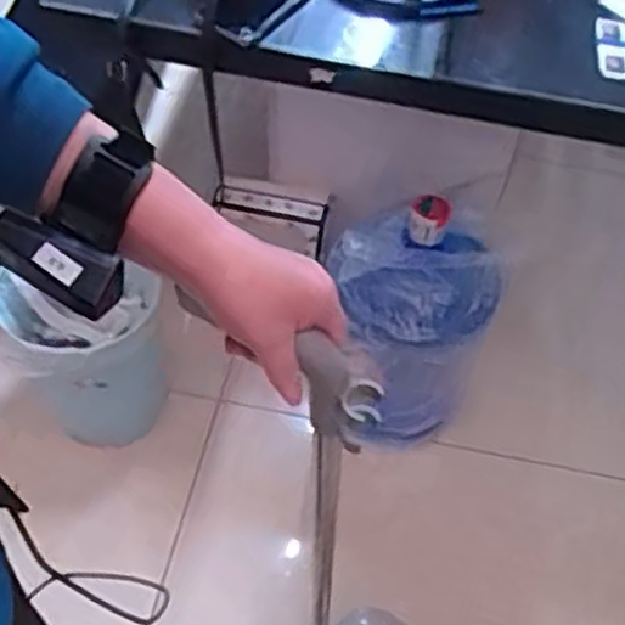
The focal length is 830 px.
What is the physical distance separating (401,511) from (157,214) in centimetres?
129.2

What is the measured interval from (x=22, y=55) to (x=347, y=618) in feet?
3.447

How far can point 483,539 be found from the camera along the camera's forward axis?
1.602 metres

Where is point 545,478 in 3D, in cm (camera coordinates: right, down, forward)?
(46.4, 33.1, 163.0)

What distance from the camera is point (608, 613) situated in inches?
60.21

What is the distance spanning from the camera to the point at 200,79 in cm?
106.5

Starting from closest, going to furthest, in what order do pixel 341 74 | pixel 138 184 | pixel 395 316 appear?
1. pixel 138 184
2. pixel 341 74
3. pixel 395 316

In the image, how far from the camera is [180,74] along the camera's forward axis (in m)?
1.077

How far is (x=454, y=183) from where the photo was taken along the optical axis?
161.6 cm

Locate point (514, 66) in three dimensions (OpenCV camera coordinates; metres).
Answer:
(0.277, -0.336, 1.142)

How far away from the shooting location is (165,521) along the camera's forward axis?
5.154 ft

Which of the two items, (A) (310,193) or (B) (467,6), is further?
(A) (310,193)

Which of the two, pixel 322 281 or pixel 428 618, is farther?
pixel 428 618

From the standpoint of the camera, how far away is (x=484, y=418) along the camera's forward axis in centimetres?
168.0

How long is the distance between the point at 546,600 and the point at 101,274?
1.367 m

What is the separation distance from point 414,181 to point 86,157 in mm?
1155

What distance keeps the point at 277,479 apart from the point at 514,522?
0.473 metres

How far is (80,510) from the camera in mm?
1541

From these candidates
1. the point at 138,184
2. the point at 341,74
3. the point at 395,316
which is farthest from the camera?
the point at 395,316

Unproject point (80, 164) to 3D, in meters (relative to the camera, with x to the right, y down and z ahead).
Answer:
(-0.120, -0.076, 0.444)

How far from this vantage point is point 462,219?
4.574 ft

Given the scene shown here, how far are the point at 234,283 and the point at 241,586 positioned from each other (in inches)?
46.61
